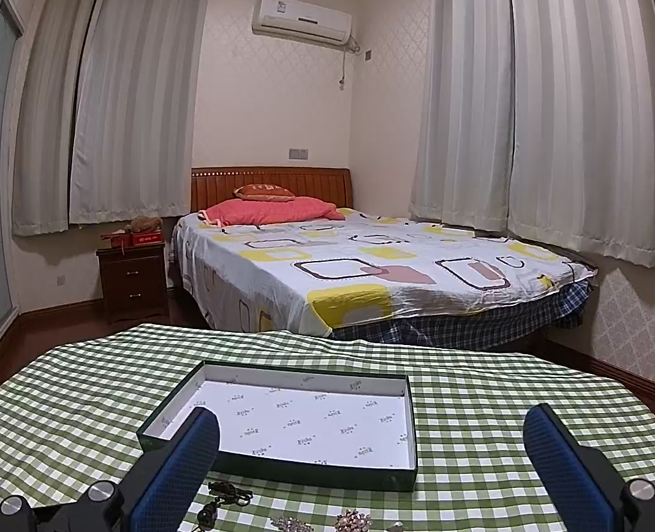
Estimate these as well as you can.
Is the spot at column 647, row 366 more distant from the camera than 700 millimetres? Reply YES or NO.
YES
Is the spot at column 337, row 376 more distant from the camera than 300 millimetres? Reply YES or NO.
YES
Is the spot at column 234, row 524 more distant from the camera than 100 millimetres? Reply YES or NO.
YES
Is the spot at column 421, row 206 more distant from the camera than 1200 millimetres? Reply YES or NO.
YES
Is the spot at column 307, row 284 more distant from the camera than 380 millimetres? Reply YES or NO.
YES
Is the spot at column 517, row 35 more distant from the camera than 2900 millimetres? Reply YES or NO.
NO
